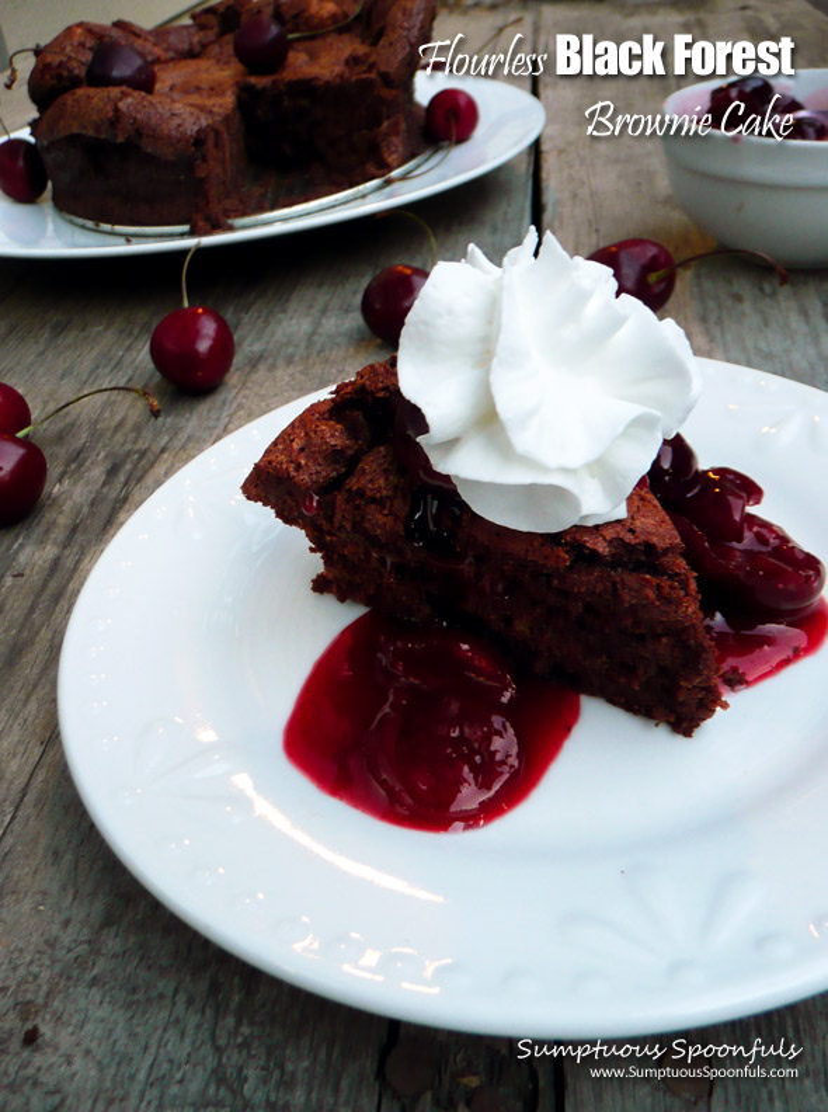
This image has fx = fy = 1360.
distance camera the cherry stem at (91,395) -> About 374 millimeters.
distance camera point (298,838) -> About 235 millimeters.
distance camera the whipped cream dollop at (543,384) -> About 256 millimeters.
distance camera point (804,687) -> About 262 millimeters.
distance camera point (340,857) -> About 232 millimeters.
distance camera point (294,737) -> About 259 millimeters.
